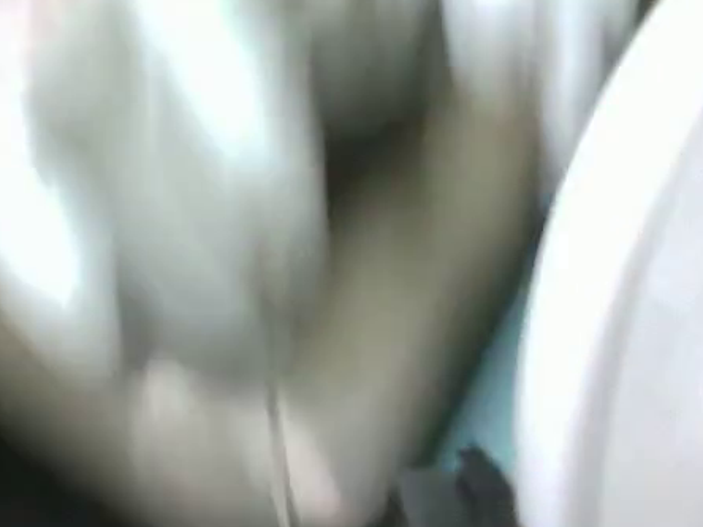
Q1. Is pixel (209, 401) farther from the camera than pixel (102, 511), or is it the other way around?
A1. Pixel (102, 511), by depth.

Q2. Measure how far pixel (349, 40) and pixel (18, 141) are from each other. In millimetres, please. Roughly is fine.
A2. About 66 mm, straight-line.

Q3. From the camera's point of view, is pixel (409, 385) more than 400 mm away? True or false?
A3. false

